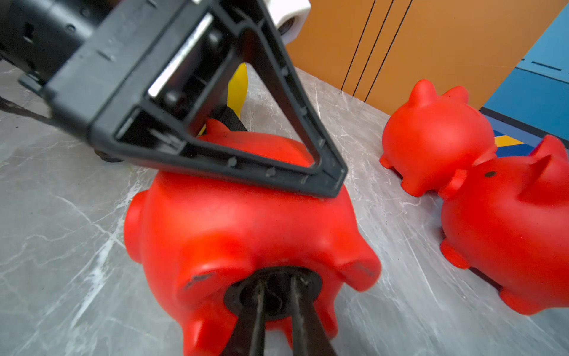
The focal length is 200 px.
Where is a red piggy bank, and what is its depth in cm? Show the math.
Position in the image: (506, 200)
Opposite edges: (504, 157), (504, 301)
Size in pixels = 301 - 157 = 144 px
True size ~ 11.7 cm
Distance from the camera = focal length * true size / size in pixels = 200 * 11.7 / 144 = 16.2 cm
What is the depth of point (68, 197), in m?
0.165
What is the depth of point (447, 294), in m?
0.170
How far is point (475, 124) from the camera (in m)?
0.213
